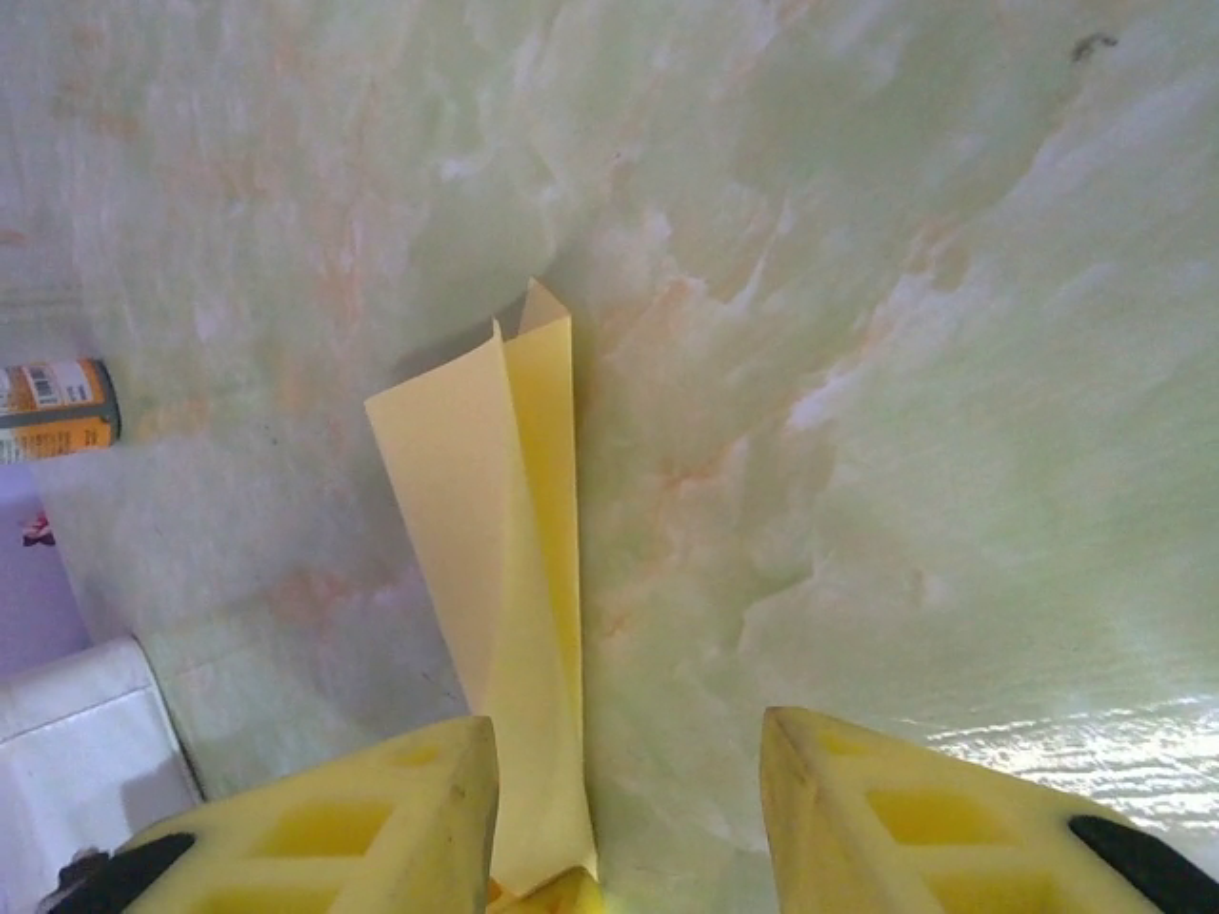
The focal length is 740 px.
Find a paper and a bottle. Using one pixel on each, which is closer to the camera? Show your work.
Paper: at (499, 572), depth ≈ 19.2 cm
Bottle: at (54, 410), depth ≈ 39.7 cm
Depths: 19.2 < 39.7
Closer: paper
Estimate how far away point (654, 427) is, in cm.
15.6
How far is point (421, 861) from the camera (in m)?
0.06
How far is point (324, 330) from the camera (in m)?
0.24
